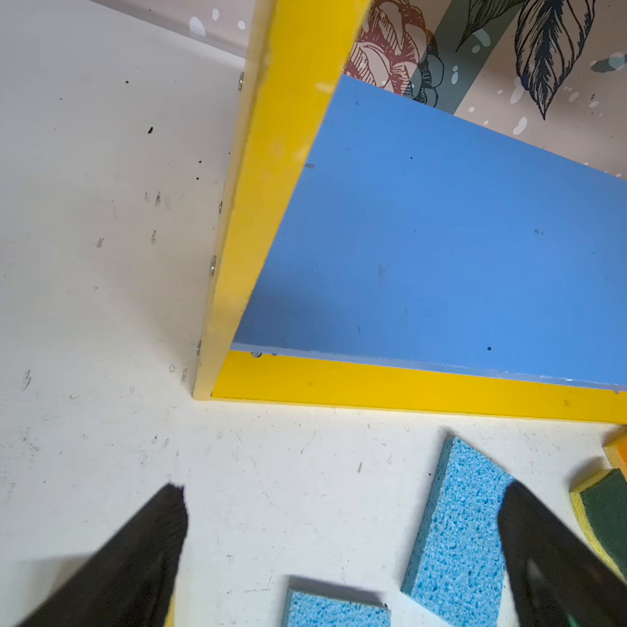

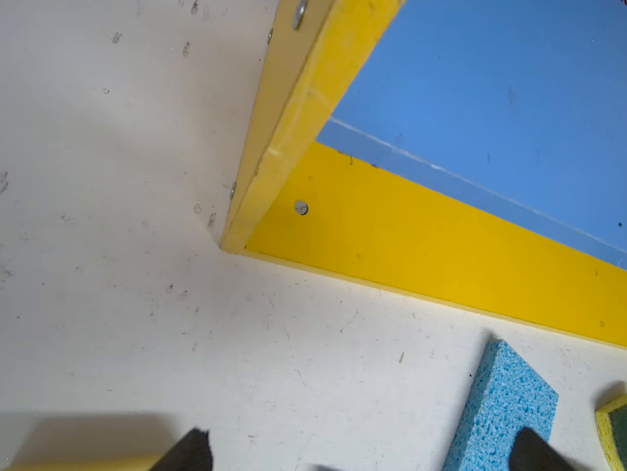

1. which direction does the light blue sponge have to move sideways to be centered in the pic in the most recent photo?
left
